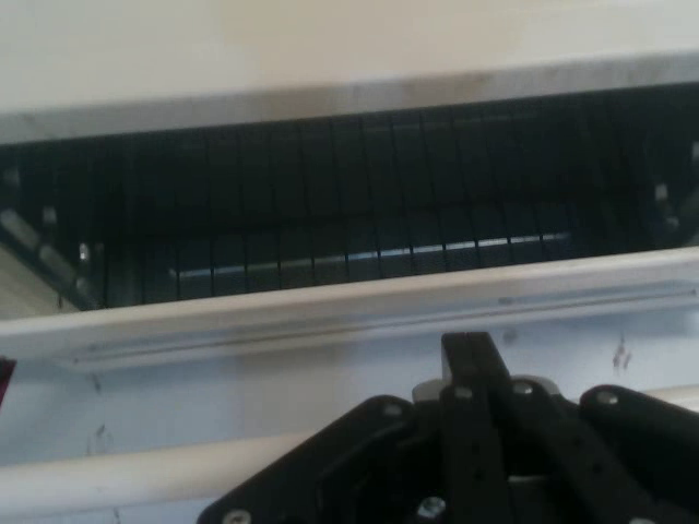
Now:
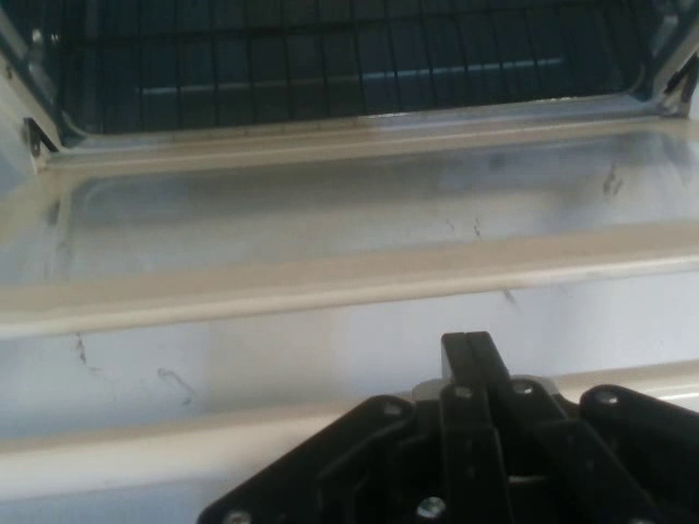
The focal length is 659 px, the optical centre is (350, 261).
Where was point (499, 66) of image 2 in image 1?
[507, 241]
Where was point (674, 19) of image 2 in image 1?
[672, 222]
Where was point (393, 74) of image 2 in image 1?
[409, 251]
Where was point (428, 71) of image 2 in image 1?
[442, 247]
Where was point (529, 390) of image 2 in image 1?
on the gripper
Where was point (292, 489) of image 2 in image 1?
on the gripper
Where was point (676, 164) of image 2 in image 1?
[680, 335]
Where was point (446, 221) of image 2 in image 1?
hidden
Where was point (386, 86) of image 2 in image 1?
[403, 264]
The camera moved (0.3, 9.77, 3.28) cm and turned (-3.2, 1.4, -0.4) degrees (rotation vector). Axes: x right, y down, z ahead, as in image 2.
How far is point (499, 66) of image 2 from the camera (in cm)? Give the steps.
Match in image 1: (507, 241)
Lens distortion: small
Without the rotation = (507, 241) rotated by (3.2, -1.4, 0.4) degrees = (491, 205)
Shift in y = 205 - 66 = 139 px
Pixels from centre = 205 - 261 = -56 px
Depth = (focal length * move down - pixels from centre * move ahead) / shift = (659 * 9.77 - (-56) * 3.28) / 139 = (6438.43 - (-183.68)) / 139 = 6622.11 / 139 = 47.6 cm
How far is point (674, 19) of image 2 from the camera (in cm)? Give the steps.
Match in image 1: (672, 222)
Lens distortion: small
Without the rotation = (672, 222) rotated by (3.2, -1.4, 0.4) degrees = (654, 188)
Shift in y = 188 - 19 = 169 px
Pixels from centre = 188 - 261 = -73 px
Depth = (focal length * move down - pixels from centre * move ahead) / shift = (659 * 9.77 - (-73) * 3.28) / 169 = (6438.43 - (-239.44)) / 169 = 6677.87 / 169 = 39.5 cm
